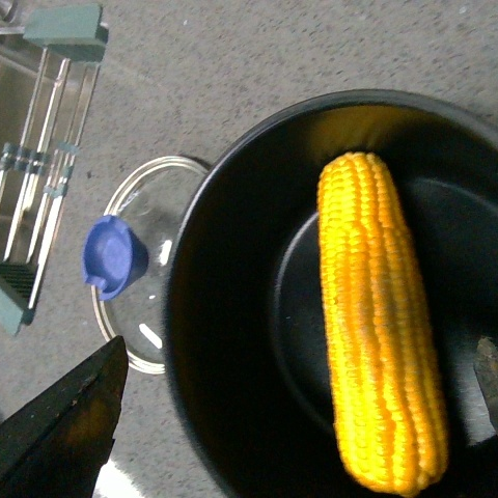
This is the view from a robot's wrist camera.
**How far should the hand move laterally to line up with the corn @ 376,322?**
1.7 inches right, approximately.

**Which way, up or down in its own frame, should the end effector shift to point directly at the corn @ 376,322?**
Move down.

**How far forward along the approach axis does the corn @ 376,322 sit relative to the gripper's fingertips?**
Roughly 2.7 inches.

